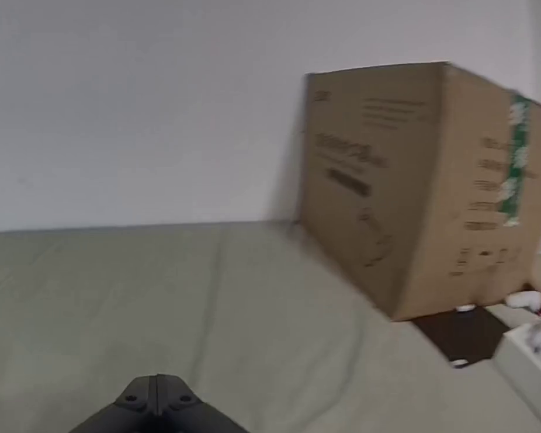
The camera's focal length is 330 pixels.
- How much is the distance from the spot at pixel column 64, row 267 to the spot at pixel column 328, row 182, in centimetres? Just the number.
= 75.8
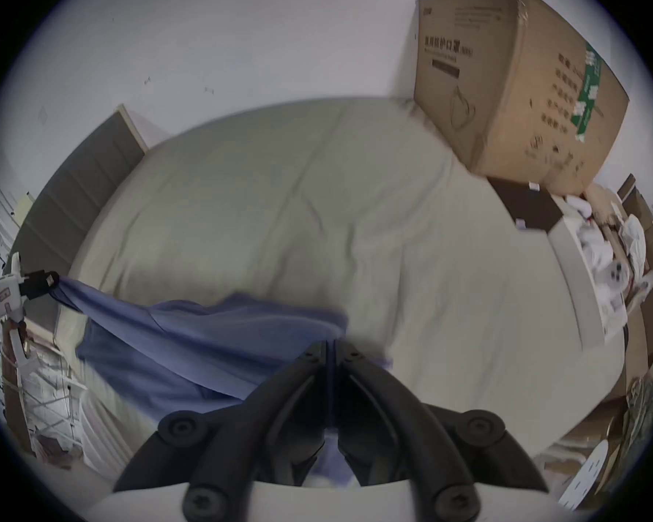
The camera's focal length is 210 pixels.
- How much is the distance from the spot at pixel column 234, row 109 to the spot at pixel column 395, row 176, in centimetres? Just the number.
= 89.0
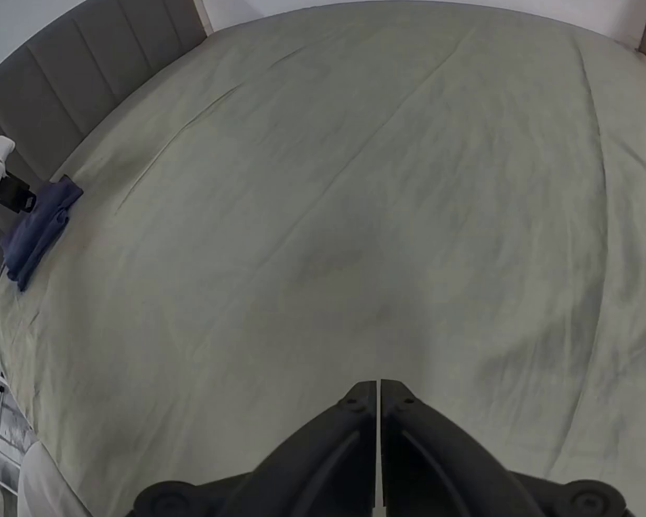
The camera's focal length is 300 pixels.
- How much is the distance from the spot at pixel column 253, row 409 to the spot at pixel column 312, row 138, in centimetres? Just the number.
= 24.6
